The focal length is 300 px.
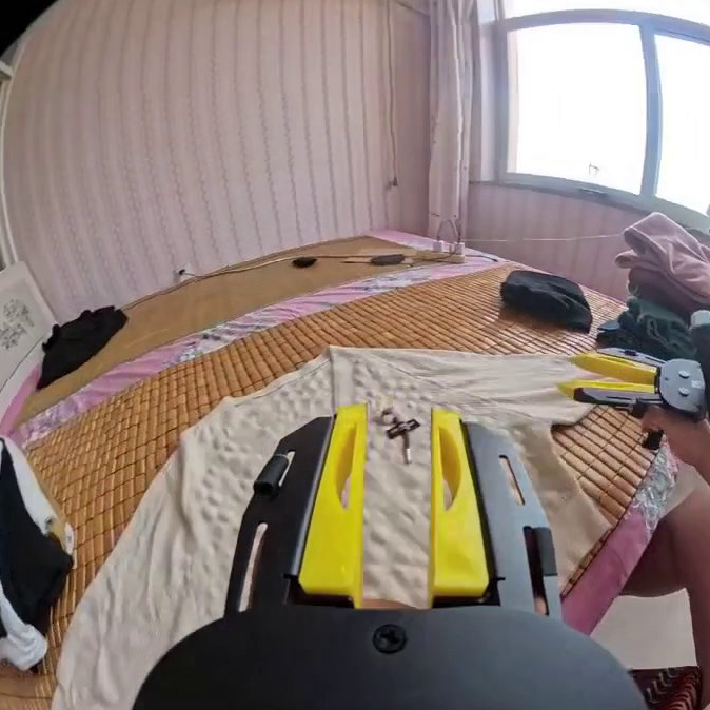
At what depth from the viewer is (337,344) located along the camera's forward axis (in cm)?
75.1

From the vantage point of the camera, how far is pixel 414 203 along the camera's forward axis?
7.291 feet

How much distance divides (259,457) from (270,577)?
0.43 metres

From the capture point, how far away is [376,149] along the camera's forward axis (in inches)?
74.33

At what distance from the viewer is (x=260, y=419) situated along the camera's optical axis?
21.28 inches

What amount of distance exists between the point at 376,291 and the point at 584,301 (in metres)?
0.73

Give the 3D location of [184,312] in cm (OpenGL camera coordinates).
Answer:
(-74.0, 20.4, -120.0)

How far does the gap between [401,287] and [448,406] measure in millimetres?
679

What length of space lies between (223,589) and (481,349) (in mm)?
689

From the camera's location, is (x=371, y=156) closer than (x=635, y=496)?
No

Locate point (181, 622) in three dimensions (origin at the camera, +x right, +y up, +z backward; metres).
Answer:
(-0.225, -0.295, -0.227)

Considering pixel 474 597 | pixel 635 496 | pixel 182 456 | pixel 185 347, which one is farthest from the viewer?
pixel 185 347

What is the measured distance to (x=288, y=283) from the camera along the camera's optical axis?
128.0cm

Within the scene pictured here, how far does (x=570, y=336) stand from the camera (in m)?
0.69

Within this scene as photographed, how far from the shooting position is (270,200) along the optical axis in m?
1.78

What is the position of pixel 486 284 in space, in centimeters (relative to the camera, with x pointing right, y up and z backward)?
(49.5, 28.5, -106.7)

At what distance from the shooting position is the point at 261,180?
169.0 centimetres

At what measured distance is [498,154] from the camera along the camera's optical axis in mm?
1822

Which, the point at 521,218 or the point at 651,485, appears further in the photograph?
the point at 521,218

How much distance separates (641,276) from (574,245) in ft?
3.88

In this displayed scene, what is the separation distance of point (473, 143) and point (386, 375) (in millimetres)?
2162

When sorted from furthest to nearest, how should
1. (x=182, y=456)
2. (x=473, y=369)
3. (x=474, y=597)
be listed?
(x=473, y=369)
(x=182, y=456)
(x=474, y=597)

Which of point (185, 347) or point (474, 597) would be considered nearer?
point (474, 597)
